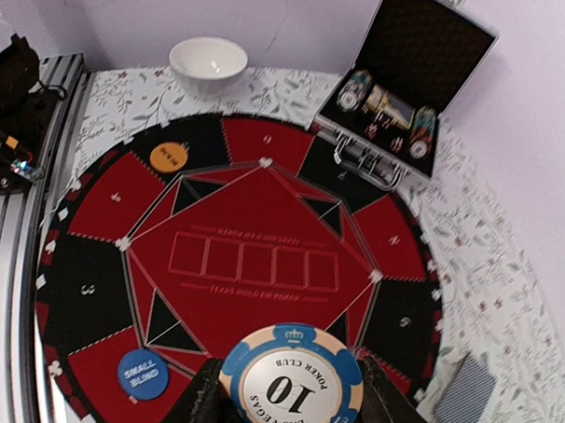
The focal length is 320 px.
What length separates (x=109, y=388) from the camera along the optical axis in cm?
23.2

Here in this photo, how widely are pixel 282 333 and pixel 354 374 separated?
0.073ft

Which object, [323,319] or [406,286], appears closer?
[323,319]

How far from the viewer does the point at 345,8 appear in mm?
526

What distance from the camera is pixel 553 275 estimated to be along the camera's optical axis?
1.322ft

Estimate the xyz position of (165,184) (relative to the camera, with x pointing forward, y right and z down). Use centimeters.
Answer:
(36.3, -14.0, -3.2)

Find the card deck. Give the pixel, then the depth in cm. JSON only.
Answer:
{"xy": [464, 390], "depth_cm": 28.2}

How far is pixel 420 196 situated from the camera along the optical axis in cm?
46.1

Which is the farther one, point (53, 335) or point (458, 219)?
point (458, 219)

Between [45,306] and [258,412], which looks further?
[45,306]

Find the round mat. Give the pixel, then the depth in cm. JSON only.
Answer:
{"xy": [258, 258], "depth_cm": 34.2}

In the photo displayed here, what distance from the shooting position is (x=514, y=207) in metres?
0.48

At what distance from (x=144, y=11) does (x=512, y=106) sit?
0.69 m

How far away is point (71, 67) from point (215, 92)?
0.980 feet

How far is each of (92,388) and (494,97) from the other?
0.75 m

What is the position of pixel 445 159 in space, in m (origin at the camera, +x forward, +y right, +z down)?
(0.534, 0.303, -0.096)

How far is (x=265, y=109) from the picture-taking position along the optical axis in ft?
1.58

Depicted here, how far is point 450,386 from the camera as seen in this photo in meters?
0.28

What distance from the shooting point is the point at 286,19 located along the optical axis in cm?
52.8
